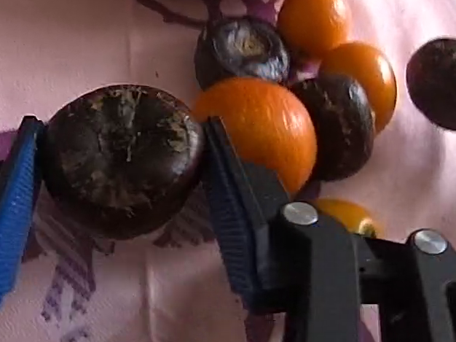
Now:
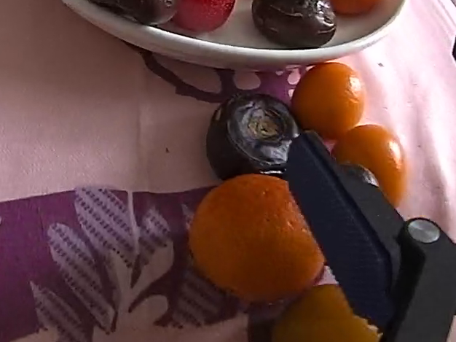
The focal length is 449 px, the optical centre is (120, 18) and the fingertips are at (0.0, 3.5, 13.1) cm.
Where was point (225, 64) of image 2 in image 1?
out of view
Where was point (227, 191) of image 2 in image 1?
[217, 101]
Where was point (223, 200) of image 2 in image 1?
[213, 112]
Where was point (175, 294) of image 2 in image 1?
[172, 212]
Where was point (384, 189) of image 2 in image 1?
[370, 103]
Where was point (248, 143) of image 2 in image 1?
[234, 60]
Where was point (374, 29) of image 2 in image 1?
out of view
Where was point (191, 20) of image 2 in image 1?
out of view
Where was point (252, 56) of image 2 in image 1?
out of view
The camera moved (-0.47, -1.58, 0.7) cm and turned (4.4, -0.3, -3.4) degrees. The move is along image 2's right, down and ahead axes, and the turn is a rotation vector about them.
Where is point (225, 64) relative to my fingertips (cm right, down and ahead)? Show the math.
In image 1: out of view, so can't triangulate
Depth by eye ≈ 19.2 cm
Right of the camera = (x − centre x) × depth / focal length = (225 − 120) × 19.2 / 449 = 4.5 cm
Down from the camera = (y − centre y) × depth / focal length = (64 − 18) × 19.2 / 449 = 2.0 cm
From the fingertips = (right, down, depth) − fingertips = (4.5, 2.0, 19.2) − (0.0, 3.5, 13.1) = (4.5, -1.5, 6.1) cm
Would closing now pinch that exact spot? no
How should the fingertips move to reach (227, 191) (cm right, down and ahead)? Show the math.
In image 1: (217, 101)
Lens distortion: too large to triangulate
Depth by eye ≈ 12.9 cm
Right of the camera ≈ 3.3 cm
Down from the camera ≈ 5.3 cm
From the fingertips = (right, down, depth) − fingertips = (3.3, 5.3, 12.9) − (0.0, 3.5, 13.1) = (3.3, 1.8, -0.2) cm
Would closing now pinch that exact spot? maybe
